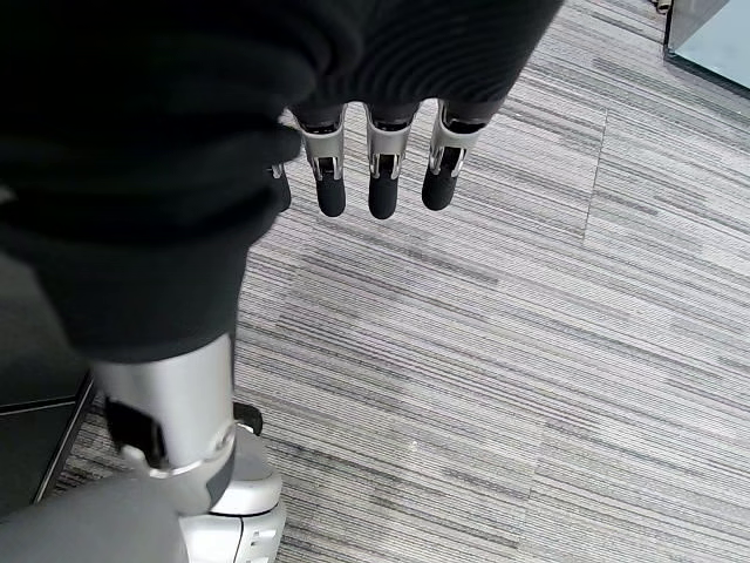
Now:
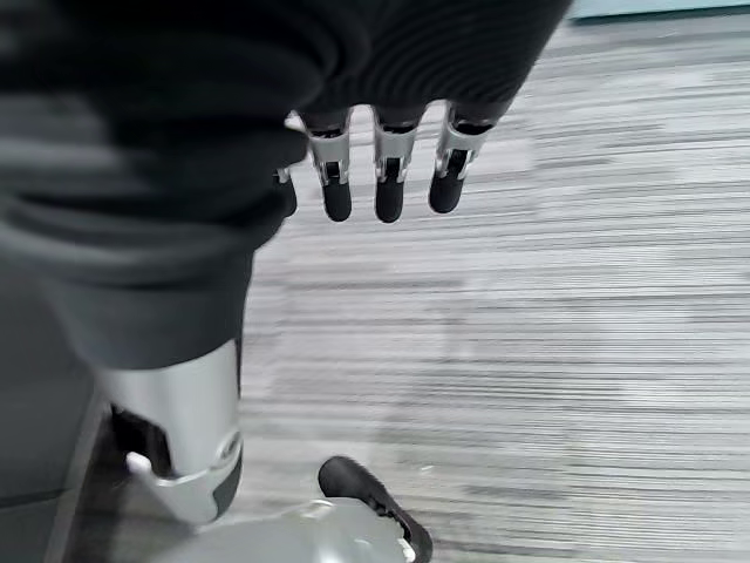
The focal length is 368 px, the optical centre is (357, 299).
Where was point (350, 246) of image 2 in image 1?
hidden
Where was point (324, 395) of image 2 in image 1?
[328, 348]
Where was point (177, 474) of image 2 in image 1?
on the gripper
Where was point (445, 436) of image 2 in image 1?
[438, 421]
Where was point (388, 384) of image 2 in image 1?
[397, 356]
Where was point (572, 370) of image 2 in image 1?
[564, 393]
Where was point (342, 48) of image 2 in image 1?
on the gripper
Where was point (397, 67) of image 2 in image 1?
on the gripper
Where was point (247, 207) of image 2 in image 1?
on the gripper
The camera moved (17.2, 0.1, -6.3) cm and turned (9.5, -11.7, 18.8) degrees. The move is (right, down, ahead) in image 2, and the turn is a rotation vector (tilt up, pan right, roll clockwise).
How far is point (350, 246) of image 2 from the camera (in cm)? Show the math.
Same point in image 1: hidden, so can't triangulate
Estimated depth: about 72.3 cm
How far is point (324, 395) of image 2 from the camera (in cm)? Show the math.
Same point in image 1: (328, 348)
Lens distortion: small
Corrected for the turn = (328, 348) rotated by (-9.5, 11.7, -18.8) degrees = (431, 407)
Disparity in x = 431 - 324 = 107 px
Pixels from centre = 431 - 357 = 74 px
Depth = (focal length * move right - pixels from centre * move ahead) / disparity = (368 * 17.2 - 74 * (-6.3)) / 107 = (6329.6 - (-466.2)) / 107 = 6795.8 / 107 = 63.5 cm
